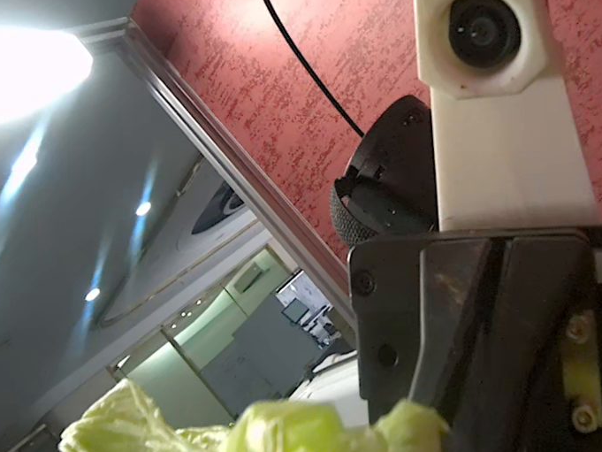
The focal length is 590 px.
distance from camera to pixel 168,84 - 34 in
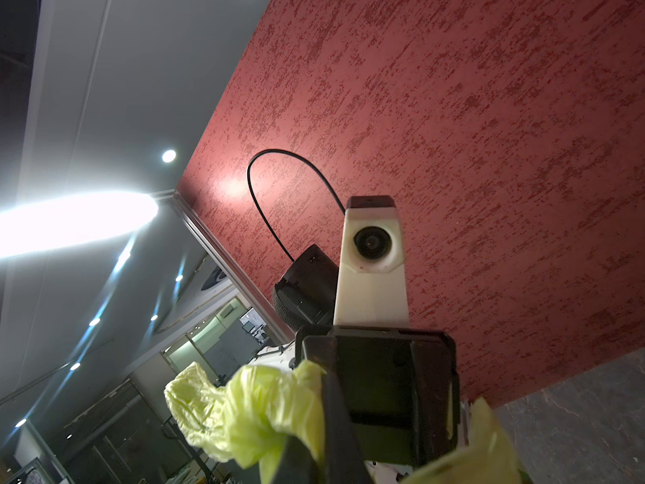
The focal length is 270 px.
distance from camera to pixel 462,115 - 20 in
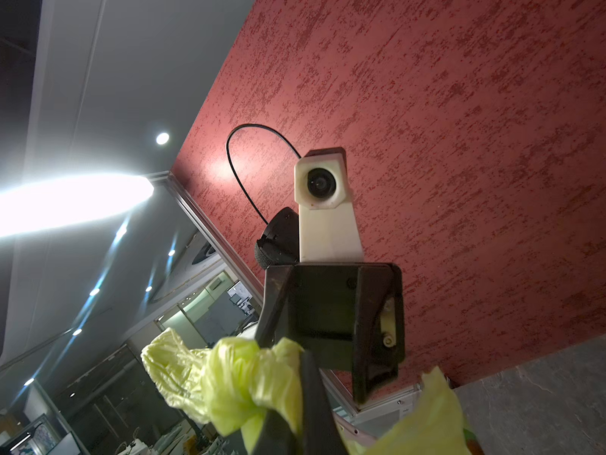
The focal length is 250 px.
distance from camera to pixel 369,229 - 25 in
